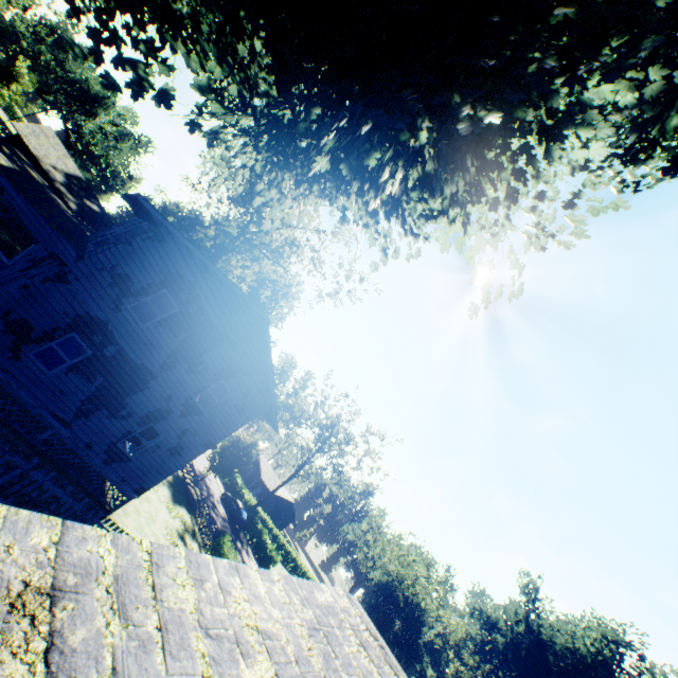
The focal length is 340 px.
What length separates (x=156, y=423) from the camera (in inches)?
602

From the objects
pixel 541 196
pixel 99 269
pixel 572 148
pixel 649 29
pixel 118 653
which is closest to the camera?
pixel 118 653

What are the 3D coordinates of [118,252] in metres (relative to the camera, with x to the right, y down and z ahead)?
(-8.12, -3.18, 12.47)

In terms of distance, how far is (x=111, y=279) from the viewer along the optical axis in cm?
1262

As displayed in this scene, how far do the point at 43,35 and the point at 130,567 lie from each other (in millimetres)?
115394

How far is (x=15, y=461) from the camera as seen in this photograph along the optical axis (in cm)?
941

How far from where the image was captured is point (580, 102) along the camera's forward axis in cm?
355

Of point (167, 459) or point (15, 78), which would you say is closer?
point (167, 459)

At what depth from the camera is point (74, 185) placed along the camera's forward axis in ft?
107

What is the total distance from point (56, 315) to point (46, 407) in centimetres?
365

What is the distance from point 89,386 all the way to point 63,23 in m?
109

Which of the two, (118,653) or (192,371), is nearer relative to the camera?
(118,653)

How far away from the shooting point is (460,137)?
396 centimetres

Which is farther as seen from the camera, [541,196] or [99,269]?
[99,269]

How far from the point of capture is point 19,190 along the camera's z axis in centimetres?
1105

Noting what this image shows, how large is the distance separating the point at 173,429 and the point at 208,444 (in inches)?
79.5

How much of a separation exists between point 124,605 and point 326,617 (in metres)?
2.65

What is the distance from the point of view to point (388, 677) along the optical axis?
3.94 metres

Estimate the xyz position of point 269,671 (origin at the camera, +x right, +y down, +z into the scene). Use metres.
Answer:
(-0.57, 2.71, 2.76)

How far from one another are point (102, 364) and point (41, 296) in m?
3.15

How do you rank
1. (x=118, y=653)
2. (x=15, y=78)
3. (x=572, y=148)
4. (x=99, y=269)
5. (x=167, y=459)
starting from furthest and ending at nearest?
(x=15, y=78) → (x=167, y=459) → (x=99, y=269) → (x=572, y=148) → (x=118, y=653)

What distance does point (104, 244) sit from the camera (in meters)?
14.1

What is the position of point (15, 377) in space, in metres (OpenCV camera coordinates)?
(-11.46, 1.37, 12.00)
